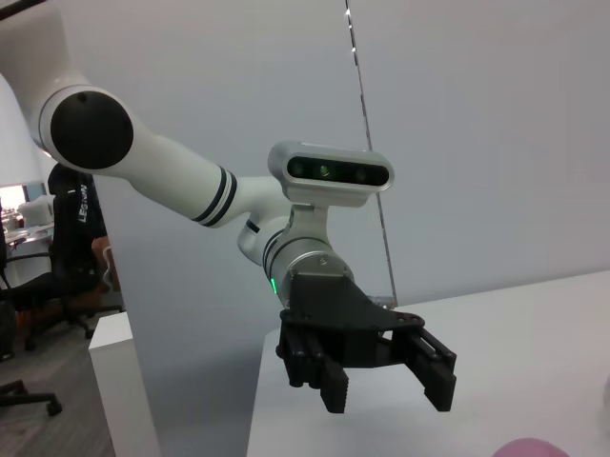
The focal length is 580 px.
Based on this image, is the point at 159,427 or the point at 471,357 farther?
the point at 159,427

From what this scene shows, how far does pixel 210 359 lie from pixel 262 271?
15.0 centimetres

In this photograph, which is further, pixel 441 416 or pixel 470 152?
pixel 470 152

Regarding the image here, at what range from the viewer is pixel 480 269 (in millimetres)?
828

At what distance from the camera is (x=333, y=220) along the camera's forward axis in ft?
2.680

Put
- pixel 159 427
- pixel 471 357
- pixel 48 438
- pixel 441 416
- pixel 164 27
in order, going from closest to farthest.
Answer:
pixel 441 416 → pixel 471 357 → pixel 164 27 → pixel 159 427 → pixel 48 438

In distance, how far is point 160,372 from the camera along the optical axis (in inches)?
32.96

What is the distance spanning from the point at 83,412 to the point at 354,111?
1976 mm

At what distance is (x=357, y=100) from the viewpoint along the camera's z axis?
0.778 metres

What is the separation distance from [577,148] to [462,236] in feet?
0.641

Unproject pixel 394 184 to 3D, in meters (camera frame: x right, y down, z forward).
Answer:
(0.116, -0.064, 0.807)

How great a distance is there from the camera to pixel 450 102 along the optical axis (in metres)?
0.787

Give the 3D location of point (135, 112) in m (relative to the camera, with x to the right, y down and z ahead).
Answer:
(-0.234, -0.156, 0.774)

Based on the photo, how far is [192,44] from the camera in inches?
29.93

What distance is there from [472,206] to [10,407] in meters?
2.335

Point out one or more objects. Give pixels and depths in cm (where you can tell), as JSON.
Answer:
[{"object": "black shirt", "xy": [77, 229]}, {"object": "black office chair", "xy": [28, 400], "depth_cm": 238.5}, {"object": "white pedestal", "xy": [120, 381], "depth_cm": 158.7}]

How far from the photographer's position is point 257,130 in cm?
78.1

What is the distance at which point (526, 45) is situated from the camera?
2.546 ft
